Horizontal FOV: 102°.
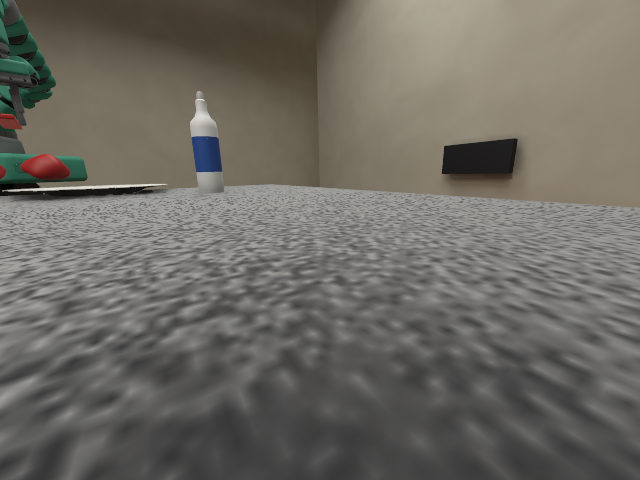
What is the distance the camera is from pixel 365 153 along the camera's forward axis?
217.8 centimetres

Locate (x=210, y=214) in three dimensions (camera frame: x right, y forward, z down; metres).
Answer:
(-0.120, 0.283, -0.028)

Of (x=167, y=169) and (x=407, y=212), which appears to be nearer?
(x=407, y=212)

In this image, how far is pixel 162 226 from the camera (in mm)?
221

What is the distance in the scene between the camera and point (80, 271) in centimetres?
11.8

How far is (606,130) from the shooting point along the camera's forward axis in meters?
1.009

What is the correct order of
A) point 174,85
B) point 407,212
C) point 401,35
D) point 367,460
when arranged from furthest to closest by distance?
point 174,85
point 401,35
point 407,212
point 367,460

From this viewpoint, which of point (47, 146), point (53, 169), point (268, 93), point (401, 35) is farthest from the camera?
point (268, 93)

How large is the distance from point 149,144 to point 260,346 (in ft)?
9.934

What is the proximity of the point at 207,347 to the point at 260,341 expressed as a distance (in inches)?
0.50

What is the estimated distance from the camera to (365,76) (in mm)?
2048

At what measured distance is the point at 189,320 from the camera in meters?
0.076

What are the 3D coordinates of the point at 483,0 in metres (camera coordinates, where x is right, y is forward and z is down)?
(0.818, 1.293, -1.198)

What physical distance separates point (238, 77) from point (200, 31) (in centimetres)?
47.5

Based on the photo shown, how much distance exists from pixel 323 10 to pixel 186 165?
195.7 cm

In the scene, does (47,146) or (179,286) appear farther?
(47,146)

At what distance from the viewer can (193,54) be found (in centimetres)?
249.2

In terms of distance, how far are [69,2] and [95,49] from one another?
0.316 metres

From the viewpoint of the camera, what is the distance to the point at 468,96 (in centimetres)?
142.0

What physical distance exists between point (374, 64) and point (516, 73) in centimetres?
104.3

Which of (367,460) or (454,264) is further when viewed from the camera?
(454,264)

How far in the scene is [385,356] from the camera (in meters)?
0.059

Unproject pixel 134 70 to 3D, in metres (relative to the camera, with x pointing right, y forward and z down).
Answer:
(-1.646, 2.294, -1.504)
